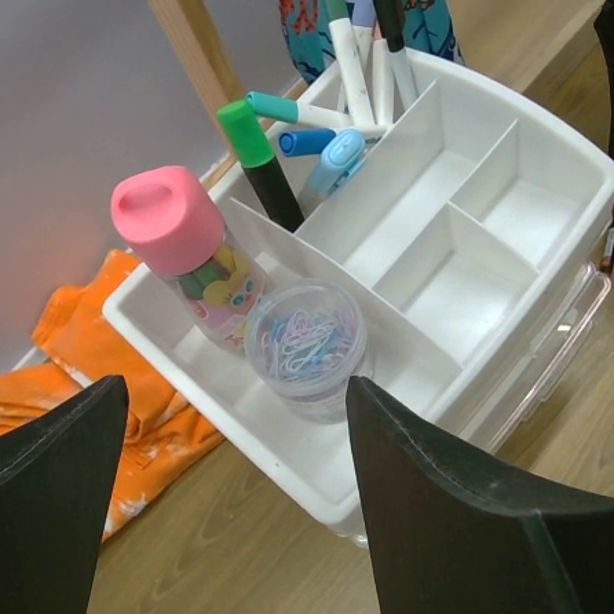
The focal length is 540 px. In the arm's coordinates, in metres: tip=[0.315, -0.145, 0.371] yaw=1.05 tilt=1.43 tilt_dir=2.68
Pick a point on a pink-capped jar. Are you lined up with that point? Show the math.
Pink-capped jar: pixel (164, 214)
Going straight down, the gripper lands at: (404, 556)
Error right in the picture ≈ -0.042 m
Error up in the picture ≈ 0.093 m
Picture right, in the arm's axes = (cos(yaw), sin(yaw)) = (cos(1.05), sin(1.05)) = (0.498, 0.867)
Picture up, in the arm's axes = (-sin(yaw), cos(yaw)) = (-0.867, 0.498)
Move = error right × picture right + error up × picture up = -0.042 × (0.498, 0.867) + 0.093 × (-0.867, 0.498) = (-0.102, 0.010) m
New position = tip + move = (0.315, -0.145) + (-0.102, 0.010) = (0.213, -0.135) m
Length of the move = √((-0.102)² + 0.010²) = 0.102 m
Lined up (within 0.02 m)? 0.102 ≥ 0.02, so no
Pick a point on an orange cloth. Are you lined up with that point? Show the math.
Orange cloth: pixel (170, 437)
Going straight down, the gripper lands at: (404, 556)
Error right in the picture ≈ -0.204 m
Error up in the picture ≈ 0.113 m
Picture right, in the arm's axes = (cos(yaw), sin(yaw)) = (cos(1.05), sin(1.05)) = (0.498, 0.867)
Picture up, in the arm's axes = (-sin(yaw), cos(yaw)) = (-0.867, 0.498)
Move = error right × picture right + error up × picture up = -0.204 × (0.498, 0.867) + 0.113 × (-0.867, 0.498) = (-0.200, -0.121) m
New position = tip + move = (0.315, -0.145) + (-0.200, -0.121) = (0.115, -0.266) m
Length of the move = √((-0.200)² + (-0.121)²) = 0.234 m
Lined up (within 0.02 m)? 0.234 ≥ 0.02, so no
